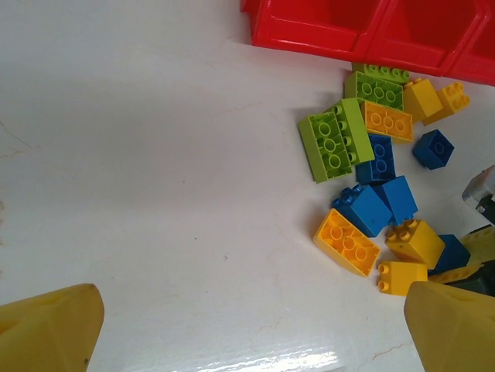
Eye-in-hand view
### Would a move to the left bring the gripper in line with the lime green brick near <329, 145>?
No.

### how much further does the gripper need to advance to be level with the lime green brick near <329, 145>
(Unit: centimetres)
21.2 centimetres in the pointing direction.

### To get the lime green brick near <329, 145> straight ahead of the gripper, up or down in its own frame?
Move down.

